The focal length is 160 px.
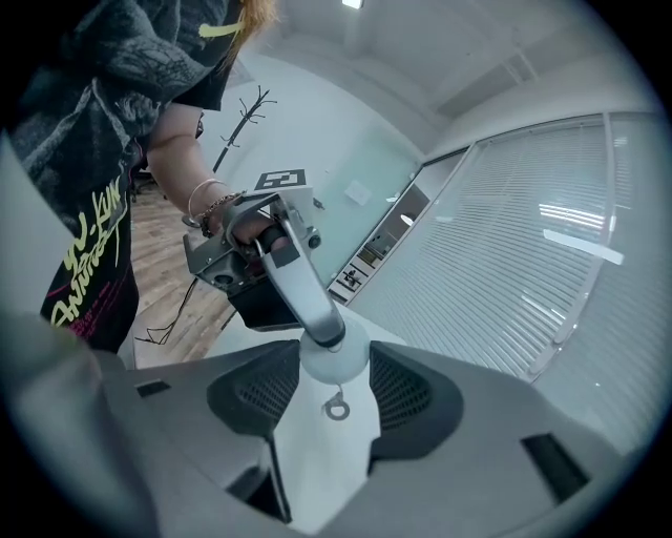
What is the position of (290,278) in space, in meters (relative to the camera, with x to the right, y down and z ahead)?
(-0.032, 0.009, 0.108)

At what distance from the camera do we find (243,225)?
12.7 cm

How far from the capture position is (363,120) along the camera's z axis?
1.52 m

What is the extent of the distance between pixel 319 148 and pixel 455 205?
1.58 metres

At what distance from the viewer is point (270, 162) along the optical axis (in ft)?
5.29

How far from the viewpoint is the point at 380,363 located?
88mm

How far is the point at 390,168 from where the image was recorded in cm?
169.2

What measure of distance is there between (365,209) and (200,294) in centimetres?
186.3

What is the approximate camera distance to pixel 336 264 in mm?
2033

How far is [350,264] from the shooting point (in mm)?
2150

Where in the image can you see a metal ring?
(336, 407)

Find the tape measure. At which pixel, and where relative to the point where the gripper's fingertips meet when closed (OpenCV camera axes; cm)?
(333, 361), offset (0.5, 1.0, -1.2)

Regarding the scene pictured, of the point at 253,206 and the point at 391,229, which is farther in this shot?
the point at 391,229

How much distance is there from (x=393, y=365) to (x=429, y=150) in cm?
246.4

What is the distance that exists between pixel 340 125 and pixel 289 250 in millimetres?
2189

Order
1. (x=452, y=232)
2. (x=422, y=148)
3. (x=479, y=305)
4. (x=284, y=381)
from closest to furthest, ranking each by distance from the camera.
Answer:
(x=284, y=381) → (x=479, y=305) → (x=452, y=232) → (x=422, y=148)

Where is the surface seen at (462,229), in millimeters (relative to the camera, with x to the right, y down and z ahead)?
(656, -189, 692)

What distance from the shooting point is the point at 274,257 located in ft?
0.36

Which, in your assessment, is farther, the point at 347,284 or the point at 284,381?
the point at 347,284
